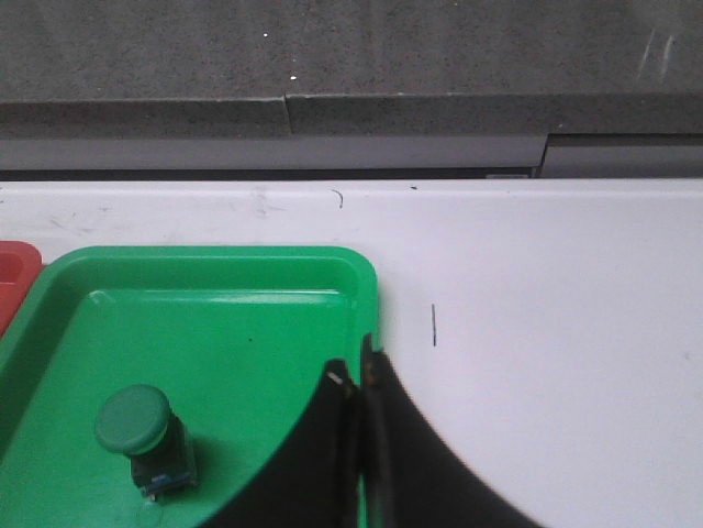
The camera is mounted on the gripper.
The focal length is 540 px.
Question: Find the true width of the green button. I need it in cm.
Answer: Around 3.6 cm.

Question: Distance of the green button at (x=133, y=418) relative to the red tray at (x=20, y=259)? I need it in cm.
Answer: Around 22.8 cm.

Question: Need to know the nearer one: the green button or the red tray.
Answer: The green button.

